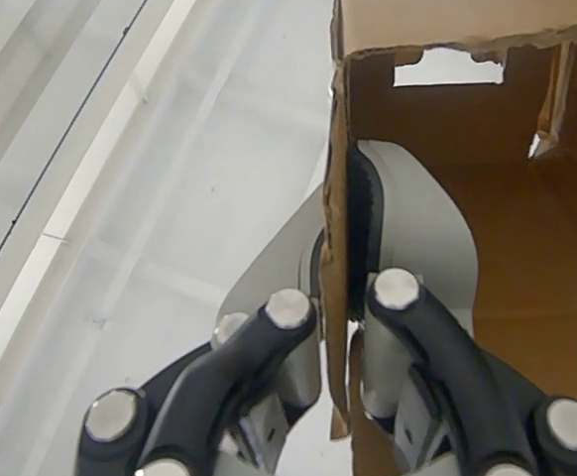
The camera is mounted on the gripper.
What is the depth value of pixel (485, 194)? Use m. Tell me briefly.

0.18 m, roughly.

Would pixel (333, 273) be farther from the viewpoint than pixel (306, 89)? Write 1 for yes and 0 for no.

0

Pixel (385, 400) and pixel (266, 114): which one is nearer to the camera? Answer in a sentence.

It's pixel (385, 400).

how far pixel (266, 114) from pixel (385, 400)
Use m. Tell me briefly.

4.24 m or so.

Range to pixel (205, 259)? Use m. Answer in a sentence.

It's about 4.21 m away.

